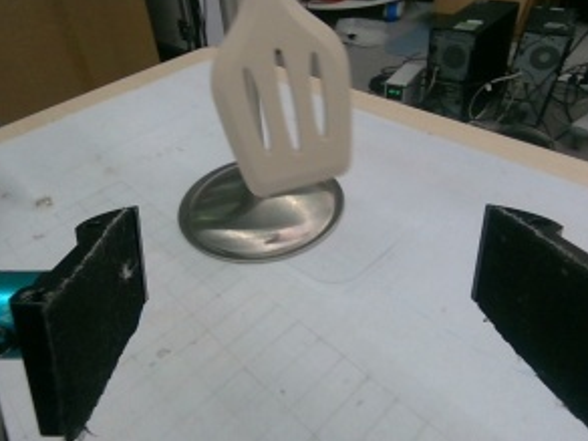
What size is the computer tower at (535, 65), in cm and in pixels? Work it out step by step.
True size ≈ 39.1 cm
Endpoints: (517, 114), (558, 9)
Size in pixels = √((558 − 517)² + (114 − 9)²) = 113 px
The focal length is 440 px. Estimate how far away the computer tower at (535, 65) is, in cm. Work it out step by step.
Distance from the camera = focal length × true size ÷ size in pixels = 440 × 39.1 ÷ 113 = 152.2 cm
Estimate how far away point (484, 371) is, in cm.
25.3
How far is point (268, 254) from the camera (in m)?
0.340
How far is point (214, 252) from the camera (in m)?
0.350
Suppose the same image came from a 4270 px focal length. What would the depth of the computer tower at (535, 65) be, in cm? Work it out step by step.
Distance from the camera = focal length × true size ÷ size in pixels = 4270 × 39.1 ÷ 113 = 1477.5 cm
